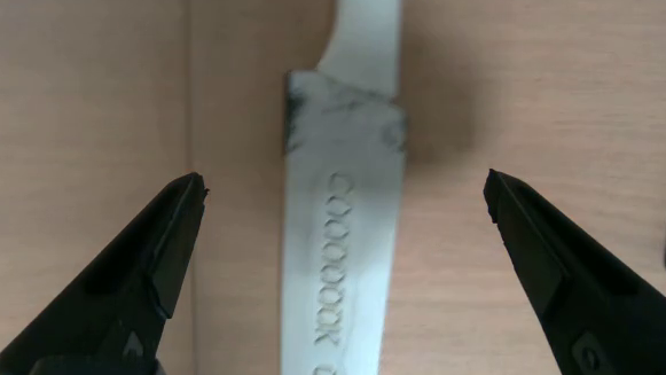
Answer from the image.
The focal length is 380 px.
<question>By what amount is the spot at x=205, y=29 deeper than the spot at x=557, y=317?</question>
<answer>48 millimetres</answer>
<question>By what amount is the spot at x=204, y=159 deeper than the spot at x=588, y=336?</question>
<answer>73 millimetres</answer>
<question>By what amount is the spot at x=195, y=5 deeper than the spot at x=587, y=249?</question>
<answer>46 millimetres</answer>
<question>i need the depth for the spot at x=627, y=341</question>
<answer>67 millimetres</answer>
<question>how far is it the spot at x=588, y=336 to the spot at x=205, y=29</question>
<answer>144 millimetres</answer>
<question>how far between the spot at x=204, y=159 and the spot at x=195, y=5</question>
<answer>57 millimetres</answer>
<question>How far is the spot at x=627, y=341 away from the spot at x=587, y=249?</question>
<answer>23 millimetres</answer>
